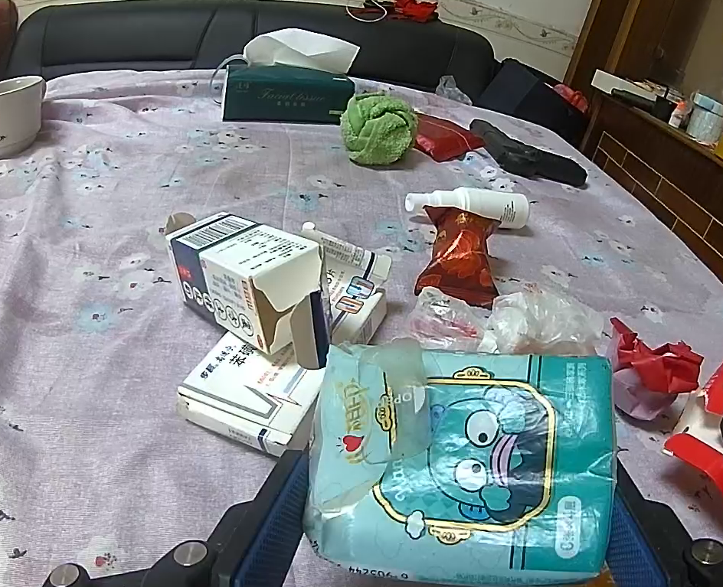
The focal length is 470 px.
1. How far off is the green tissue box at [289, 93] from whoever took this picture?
Roughly 48.3 centimeters from the viewpoint.
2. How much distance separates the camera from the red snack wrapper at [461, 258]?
Somewhere near 26.4 centimeters.
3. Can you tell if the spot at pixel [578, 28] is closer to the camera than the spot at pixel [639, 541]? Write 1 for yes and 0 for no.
0
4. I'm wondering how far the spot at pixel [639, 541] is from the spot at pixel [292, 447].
They're about 11.8 centimeters apart.
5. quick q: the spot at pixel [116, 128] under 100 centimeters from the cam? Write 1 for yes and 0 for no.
1
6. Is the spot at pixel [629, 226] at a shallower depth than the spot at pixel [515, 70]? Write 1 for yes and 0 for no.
1
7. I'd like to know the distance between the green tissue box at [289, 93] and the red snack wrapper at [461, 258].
Best guess: 32.8 centimeters.
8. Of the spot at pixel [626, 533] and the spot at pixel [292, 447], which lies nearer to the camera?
I'd say the spot at pixel [626, 533].
